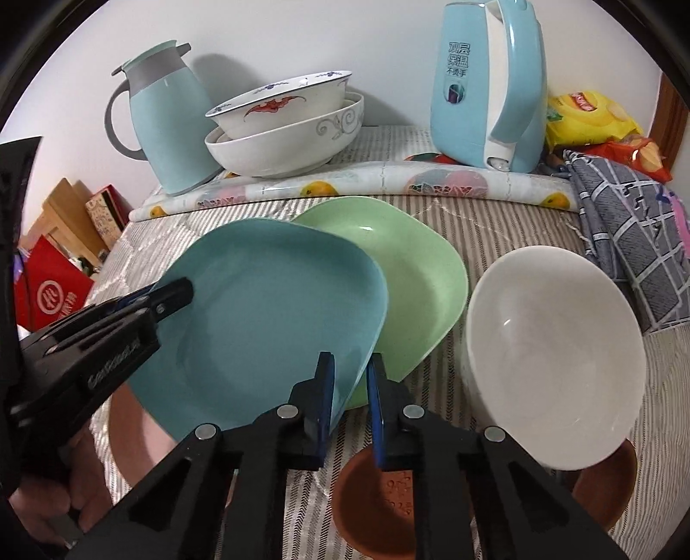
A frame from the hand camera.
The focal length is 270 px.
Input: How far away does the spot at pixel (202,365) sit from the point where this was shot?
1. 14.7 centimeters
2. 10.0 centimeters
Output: 1. 14.7 centimeters
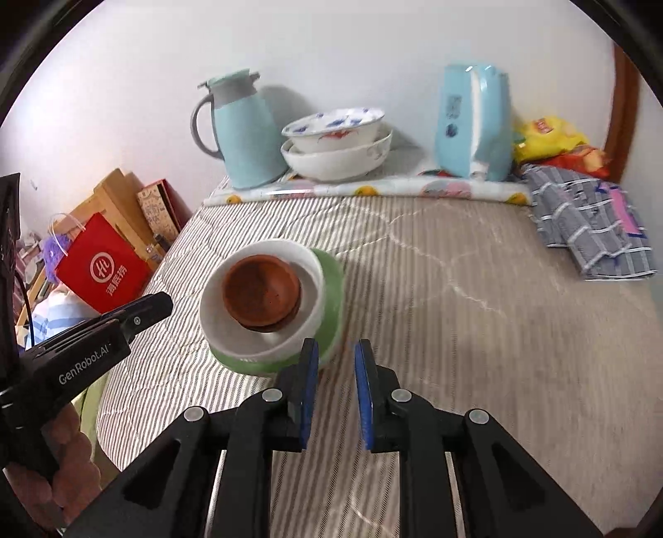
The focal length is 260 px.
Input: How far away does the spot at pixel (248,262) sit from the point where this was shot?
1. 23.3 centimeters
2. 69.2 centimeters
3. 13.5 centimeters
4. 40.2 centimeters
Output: 1. 23.3 centimeters
